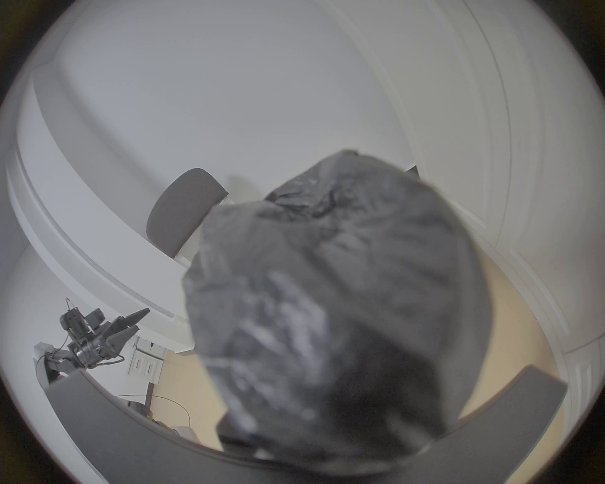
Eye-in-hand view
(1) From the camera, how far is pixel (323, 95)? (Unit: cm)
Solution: 52.7 centimeters
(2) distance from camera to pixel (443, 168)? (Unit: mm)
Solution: 395 millimeters
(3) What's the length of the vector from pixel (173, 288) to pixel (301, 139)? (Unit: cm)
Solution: 102.5 centimeters
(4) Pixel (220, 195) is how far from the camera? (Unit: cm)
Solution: 62.1 centimeters
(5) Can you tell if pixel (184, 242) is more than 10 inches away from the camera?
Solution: yes
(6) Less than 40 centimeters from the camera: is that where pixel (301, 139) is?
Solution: no
